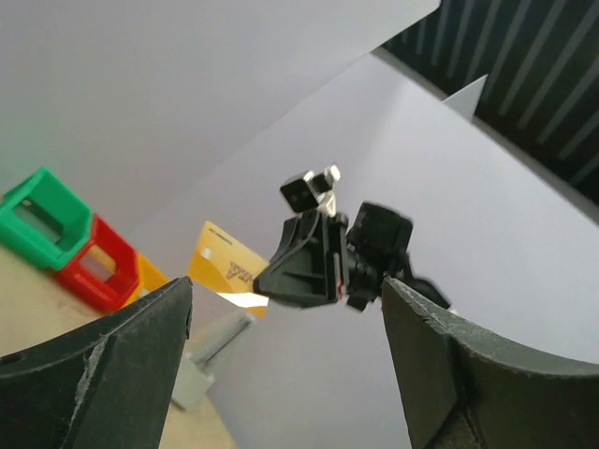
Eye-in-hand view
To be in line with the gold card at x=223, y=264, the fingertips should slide 6.2 cm left.
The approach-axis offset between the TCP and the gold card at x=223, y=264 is 10.7 cm.
